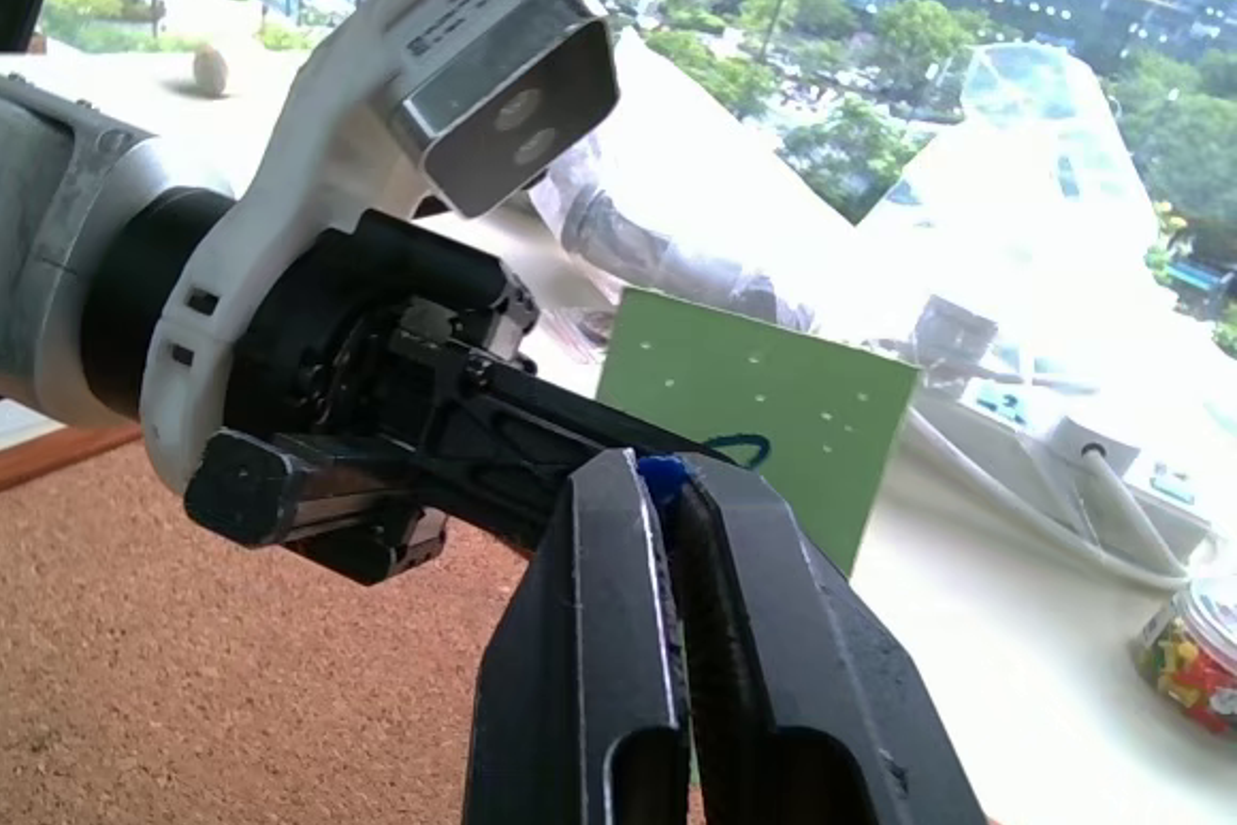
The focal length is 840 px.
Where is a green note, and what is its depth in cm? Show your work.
Pixel: (698, 371)
Edge pixels: (603, 377), (882, 470)
Size in the image = sqrt((882 - 603)**2 + (470 - 377)**2) = 294 px
Real size ~ 5.0 cm
Distance from the camera = focal length * real size / size in the image = 840 * 5.0 / 294 = 14.3 cm
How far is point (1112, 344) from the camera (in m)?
0.398
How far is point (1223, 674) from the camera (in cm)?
31.6
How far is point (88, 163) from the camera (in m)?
0.139
